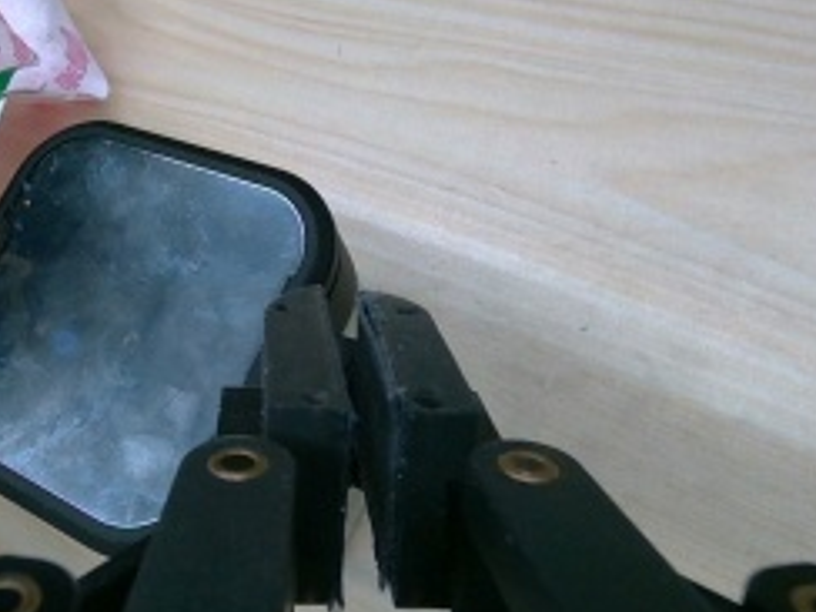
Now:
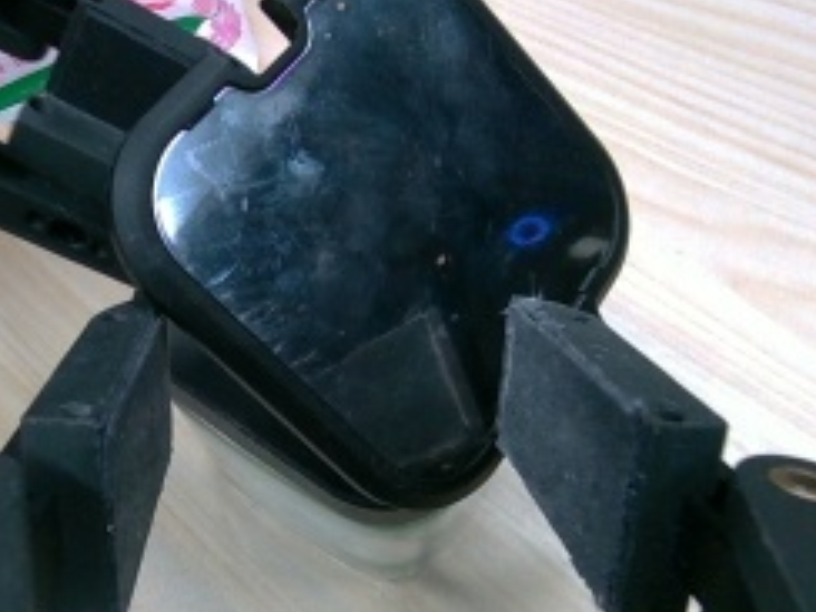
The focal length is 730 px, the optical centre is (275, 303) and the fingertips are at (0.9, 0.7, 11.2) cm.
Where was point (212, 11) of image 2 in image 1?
[30, 57]
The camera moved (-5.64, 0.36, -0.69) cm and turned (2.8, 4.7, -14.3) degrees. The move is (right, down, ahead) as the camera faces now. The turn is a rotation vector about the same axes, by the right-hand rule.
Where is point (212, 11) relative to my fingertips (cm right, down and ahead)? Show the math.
Same point in image 1: (30, 57)
Lens distortion: small
With the camera's turn undone = (30, 57) rotated by (-2.8, -4.7, 14.3) degrees = (33, 29)
Shift in x = 33 - 212 = -179 px
Pixels from centre = 33 - 275 = -242 px
Depth = (focal length × move right - pixels from centre × move ahead) / shift = (730 × (-5.64) - (-242) × (-0.69)) / (-179) = (-4117.2 - 166.98) / (-179) = -4284.18 / (-179) = 23.9 cm
Right of the camera = (x - centre x) × depth / focal length = (212 - 275) × 23.9 / 730 = -2.1 cm
Down from the camera = (y - centre y) × depth / focal length = (11 - 303) × 23.9 / 730 = -9.6 cm
Offset = (right, down, depth) - fingertips = (-2.1, -9.6, 23.9) - (0.9, 0.7, 11.2) = (-3.0, -10.3, 12.7) cm
Between the fingers? no
